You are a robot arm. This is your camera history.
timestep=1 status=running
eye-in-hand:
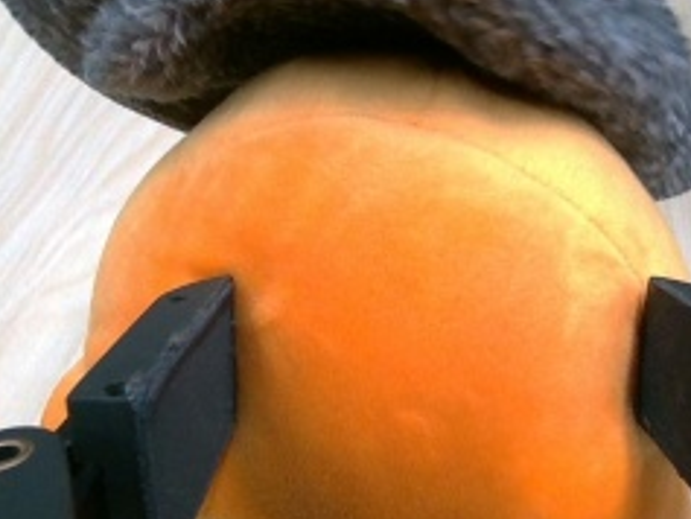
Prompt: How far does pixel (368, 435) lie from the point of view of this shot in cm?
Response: 8.6 cm

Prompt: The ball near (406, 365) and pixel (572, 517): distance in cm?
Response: 3.0 cm

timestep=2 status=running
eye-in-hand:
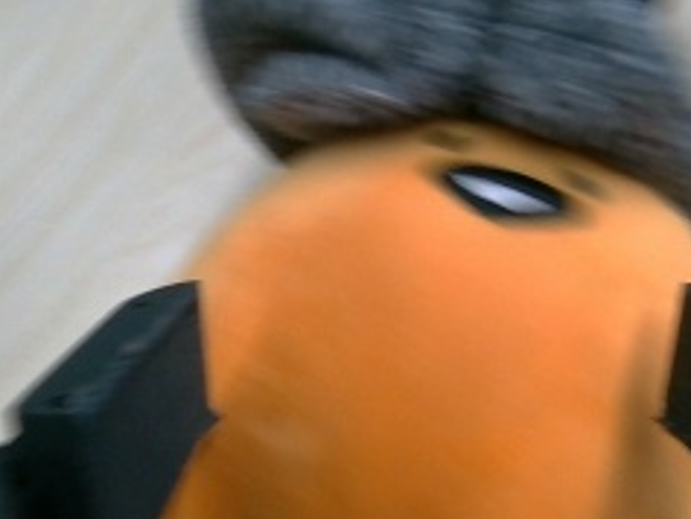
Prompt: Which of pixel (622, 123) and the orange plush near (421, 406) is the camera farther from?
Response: pixel (622, 123)

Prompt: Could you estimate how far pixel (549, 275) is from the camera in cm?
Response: 10.7 cm

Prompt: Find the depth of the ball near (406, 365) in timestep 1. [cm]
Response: 8.5 cm

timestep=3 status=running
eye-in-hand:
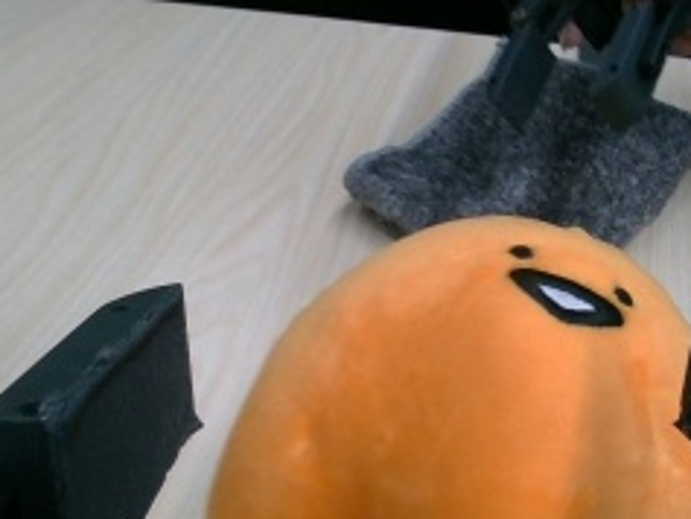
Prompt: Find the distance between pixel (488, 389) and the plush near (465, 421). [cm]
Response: 0.8 cm

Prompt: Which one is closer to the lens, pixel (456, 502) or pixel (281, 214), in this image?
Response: pixel (456, 502)

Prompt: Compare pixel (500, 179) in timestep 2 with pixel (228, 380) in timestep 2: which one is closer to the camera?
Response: pixel (228, 380) in timestep 2

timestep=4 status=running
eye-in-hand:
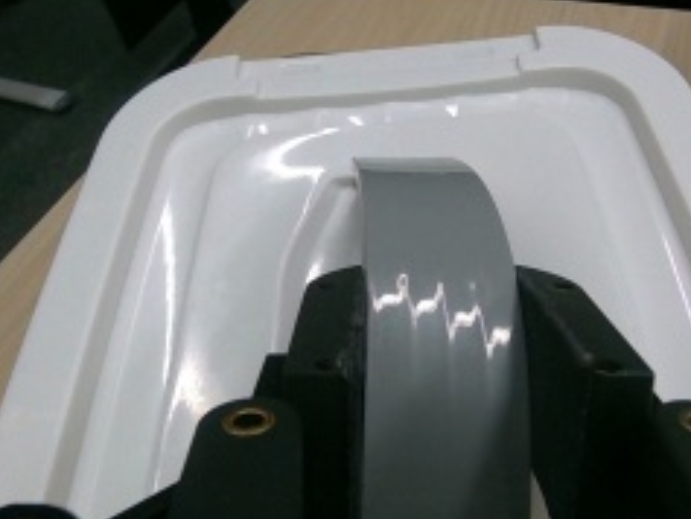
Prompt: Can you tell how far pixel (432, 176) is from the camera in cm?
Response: 12.9 cm

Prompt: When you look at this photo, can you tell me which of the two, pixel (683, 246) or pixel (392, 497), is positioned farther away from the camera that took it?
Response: pixel (683, 246)

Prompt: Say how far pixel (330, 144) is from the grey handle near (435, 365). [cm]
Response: 14.0 cm

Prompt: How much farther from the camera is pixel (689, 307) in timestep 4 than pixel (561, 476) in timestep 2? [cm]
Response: 6.8 cm

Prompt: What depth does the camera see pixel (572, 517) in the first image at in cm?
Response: 8.2 cm

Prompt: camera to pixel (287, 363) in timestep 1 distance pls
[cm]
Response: 9.0 cm

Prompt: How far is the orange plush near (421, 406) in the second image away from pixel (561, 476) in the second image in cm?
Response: 2.4 cm

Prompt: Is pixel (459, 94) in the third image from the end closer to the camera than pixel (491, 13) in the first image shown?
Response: no

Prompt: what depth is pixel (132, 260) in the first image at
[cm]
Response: 10.1 cm

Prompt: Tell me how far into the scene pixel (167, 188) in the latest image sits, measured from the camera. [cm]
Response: 21.5 cm

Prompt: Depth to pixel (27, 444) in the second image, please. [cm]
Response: 6.3 cm

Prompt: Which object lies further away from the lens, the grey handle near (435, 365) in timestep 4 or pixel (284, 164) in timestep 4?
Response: pixel (284, 164) in timestep 4

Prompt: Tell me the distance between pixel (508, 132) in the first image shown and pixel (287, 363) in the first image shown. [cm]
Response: 4.6 cm

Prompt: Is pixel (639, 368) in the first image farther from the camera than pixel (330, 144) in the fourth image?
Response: no

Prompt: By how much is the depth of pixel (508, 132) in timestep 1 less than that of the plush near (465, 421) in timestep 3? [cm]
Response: 3.2 cm

